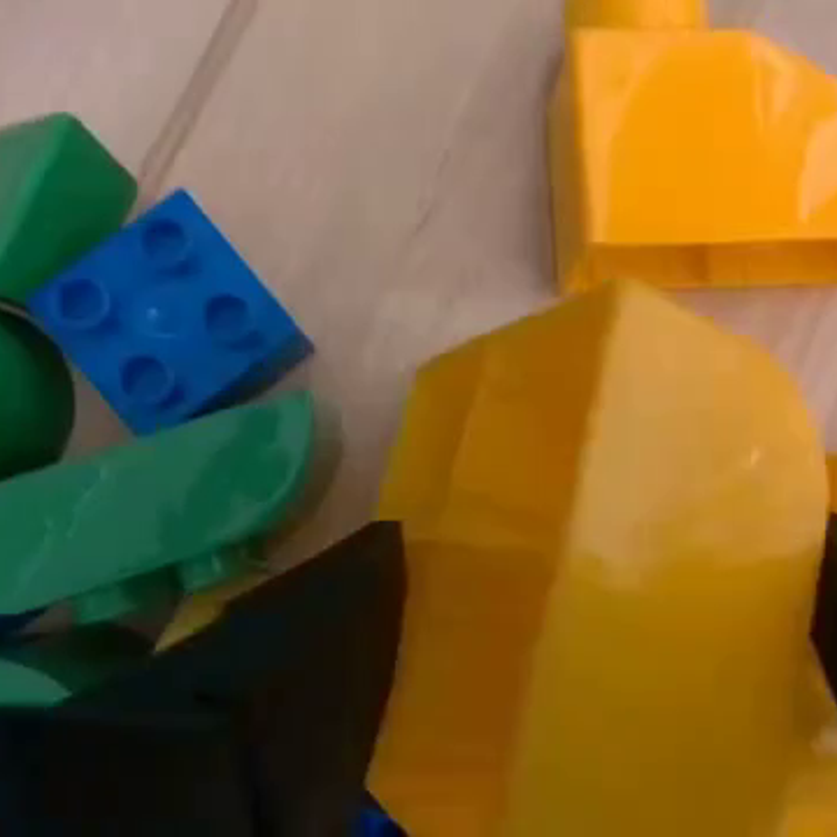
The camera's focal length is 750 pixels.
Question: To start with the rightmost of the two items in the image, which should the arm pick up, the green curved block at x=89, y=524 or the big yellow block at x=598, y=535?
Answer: The big yellow block

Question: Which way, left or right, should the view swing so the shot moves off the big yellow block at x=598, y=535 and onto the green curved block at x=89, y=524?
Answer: Left

